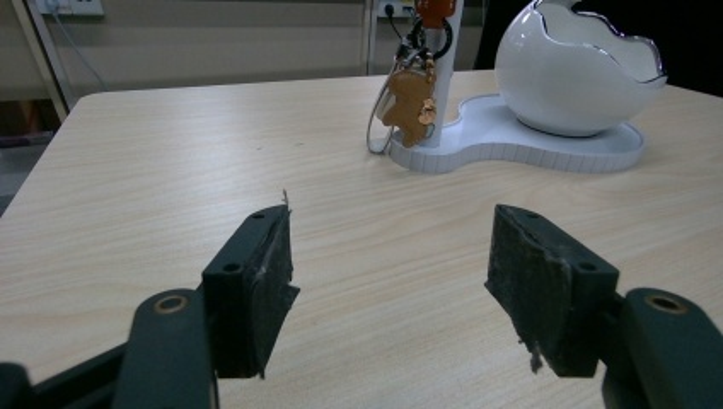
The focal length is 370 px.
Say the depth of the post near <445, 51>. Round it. 0.24 meters
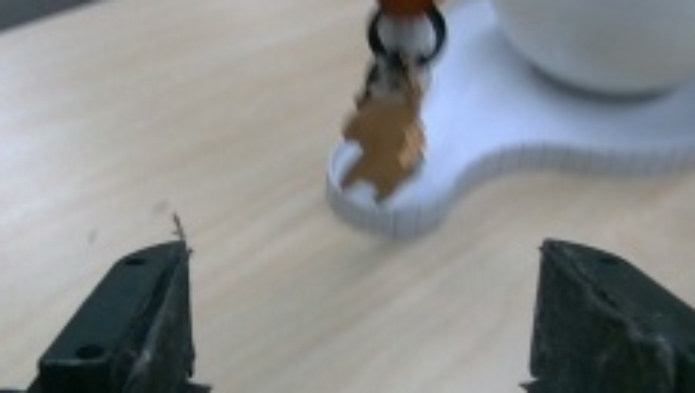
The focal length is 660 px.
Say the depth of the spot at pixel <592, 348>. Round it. 0.09 meters
